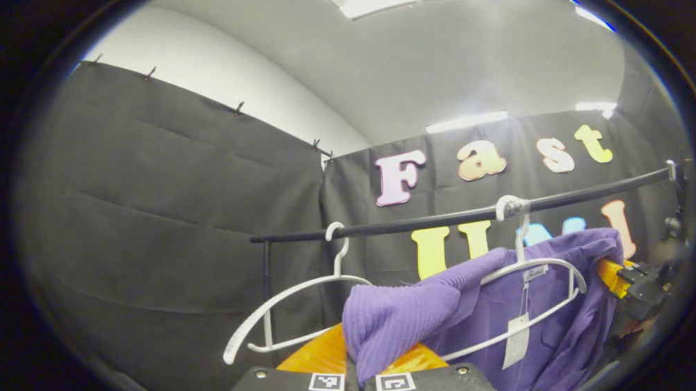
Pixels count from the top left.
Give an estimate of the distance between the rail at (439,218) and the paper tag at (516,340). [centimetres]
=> 22.4 cm
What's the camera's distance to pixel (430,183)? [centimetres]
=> 103.9 cm
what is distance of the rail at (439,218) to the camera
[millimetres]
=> 274 mm
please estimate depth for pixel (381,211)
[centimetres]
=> 111.1 cm
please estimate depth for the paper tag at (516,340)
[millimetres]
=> 156 mm
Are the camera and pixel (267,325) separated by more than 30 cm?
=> No
